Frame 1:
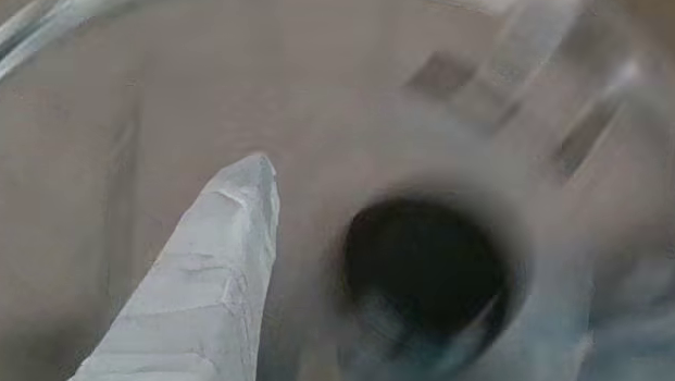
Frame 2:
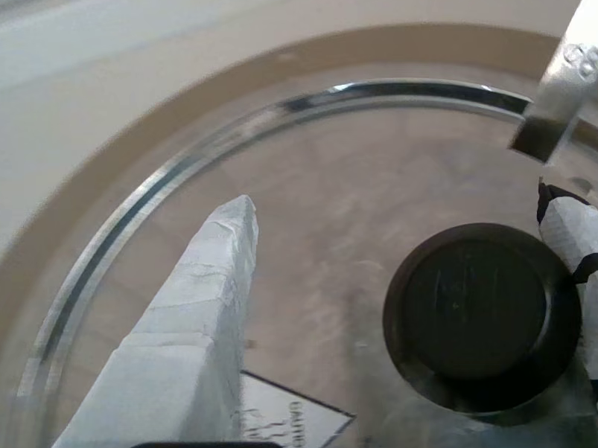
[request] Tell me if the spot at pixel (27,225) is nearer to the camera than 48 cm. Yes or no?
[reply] Yes
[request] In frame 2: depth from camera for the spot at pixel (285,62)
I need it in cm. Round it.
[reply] 21
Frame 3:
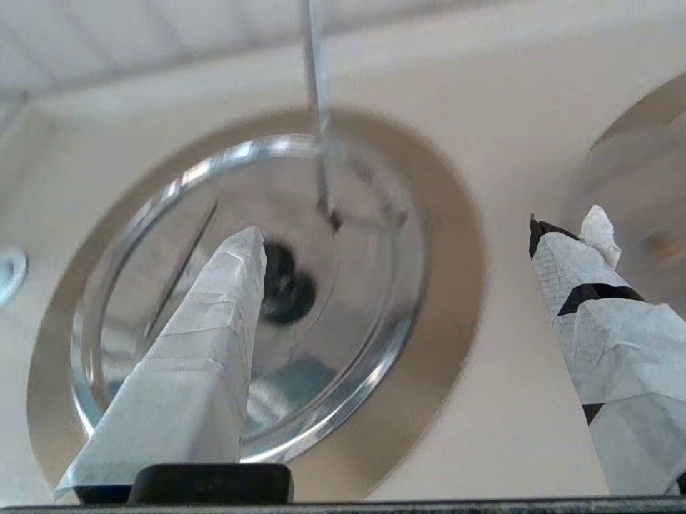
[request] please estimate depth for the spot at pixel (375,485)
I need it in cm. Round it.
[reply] 21
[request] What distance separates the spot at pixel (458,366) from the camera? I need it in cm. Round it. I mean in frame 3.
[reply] 23
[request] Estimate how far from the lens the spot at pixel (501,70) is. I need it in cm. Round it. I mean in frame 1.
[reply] 21
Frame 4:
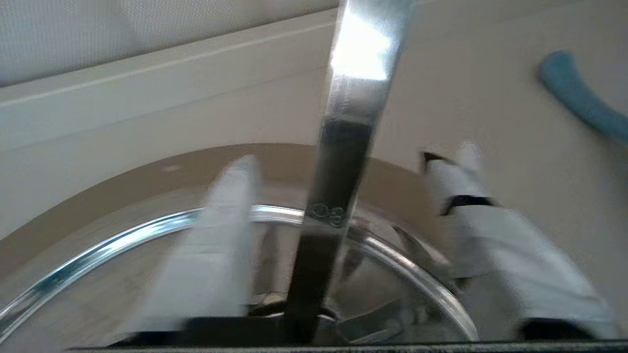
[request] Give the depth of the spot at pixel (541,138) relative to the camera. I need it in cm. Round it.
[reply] 17
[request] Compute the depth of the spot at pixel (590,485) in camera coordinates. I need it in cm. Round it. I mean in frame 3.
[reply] 18
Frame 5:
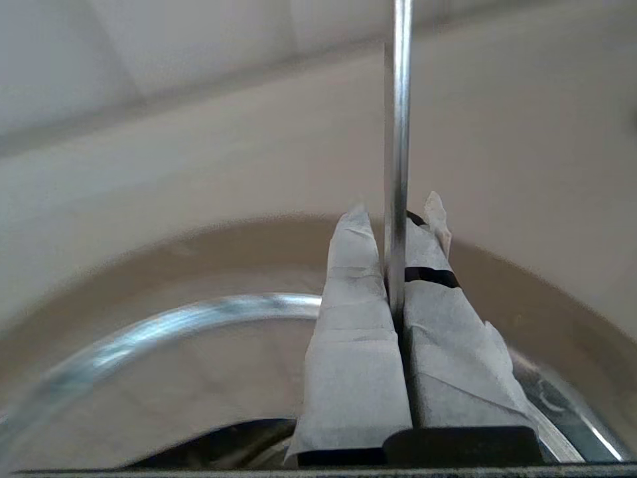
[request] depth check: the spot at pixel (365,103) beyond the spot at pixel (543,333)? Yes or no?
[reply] Yes
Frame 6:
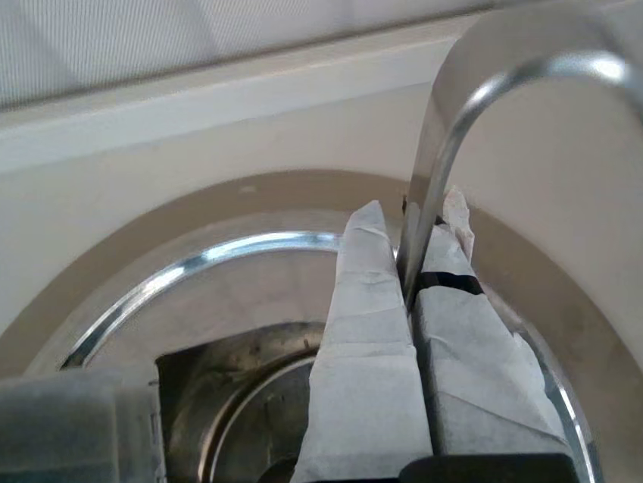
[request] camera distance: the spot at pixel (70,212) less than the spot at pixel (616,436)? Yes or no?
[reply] No
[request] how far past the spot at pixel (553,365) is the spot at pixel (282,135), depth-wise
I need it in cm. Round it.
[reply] 6
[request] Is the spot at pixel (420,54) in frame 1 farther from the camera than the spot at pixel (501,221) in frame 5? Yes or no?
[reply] Yes
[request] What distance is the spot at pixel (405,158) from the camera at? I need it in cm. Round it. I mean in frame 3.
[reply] 31
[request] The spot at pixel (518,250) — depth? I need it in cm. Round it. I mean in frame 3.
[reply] 25
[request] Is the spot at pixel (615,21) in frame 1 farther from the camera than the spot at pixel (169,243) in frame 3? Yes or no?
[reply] No
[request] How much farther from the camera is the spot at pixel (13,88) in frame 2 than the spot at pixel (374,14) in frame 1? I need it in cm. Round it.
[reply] 4
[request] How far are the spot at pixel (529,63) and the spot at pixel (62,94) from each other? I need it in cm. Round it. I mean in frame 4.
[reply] 27
